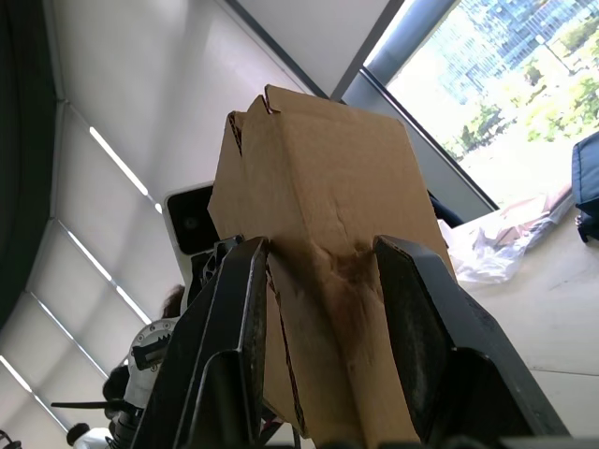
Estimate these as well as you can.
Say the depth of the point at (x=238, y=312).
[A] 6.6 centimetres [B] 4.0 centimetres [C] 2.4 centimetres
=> A
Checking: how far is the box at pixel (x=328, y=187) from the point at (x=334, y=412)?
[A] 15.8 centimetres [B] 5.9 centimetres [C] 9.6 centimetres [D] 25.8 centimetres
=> B
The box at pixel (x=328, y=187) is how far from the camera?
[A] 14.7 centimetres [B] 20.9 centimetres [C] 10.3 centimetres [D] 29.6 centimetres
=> C
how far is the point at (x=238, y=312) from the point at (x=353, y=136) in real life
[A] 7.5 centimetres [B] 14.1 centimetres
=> A
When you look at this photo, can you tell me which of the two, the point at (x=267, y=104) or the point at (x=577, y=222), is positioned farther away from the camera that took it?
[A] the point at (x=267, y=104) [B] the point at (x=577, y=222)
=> B
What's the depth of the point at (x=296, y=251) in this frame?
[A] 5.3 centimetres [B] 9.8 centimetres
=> B
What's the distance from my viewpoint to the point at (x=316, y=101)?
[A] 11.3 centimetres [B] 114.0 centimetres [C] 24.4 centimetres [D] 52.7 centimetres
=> A
